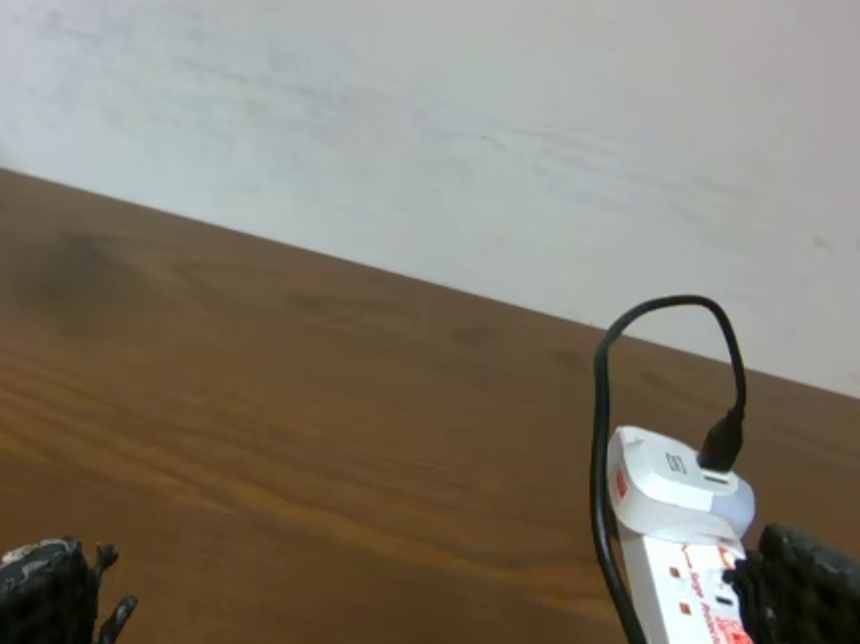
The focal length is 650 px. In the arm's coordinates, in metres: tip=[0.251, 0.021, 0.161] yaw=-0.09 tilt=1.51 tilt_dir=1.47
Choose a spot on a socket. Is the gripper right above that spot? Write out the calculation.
Socket: at (688, 574)
Going straight down, the gripper lands: below the image
Offset right in the image ≈ 0.169 m
Offset up in the image ≈ 0.165 m
Image right, in the arm's axes = (cos(yaw), sin(yaw)) = (cos(-0.09), sin(-0.09)) = (0.996, -0.090)
Image up, in the arm's axes = (-sin(yaw), cos(yaw)) = (0.090, 0.996)
Move = offset right × image right + offset up × image up = 0.169 × (0.996, -0.090) + 0.165 × (0.090, 0.996) = (0.183, 0.149) m
New position = tip + move = (0.251, 0.021) + (0.183, 0.149) = (0.434, 0.170) m
Distance to move = √(0.183² + 0.149²) = 0.236 m
Lined up (within 0.02 m)? 0.236 ≥ 0.02, so no
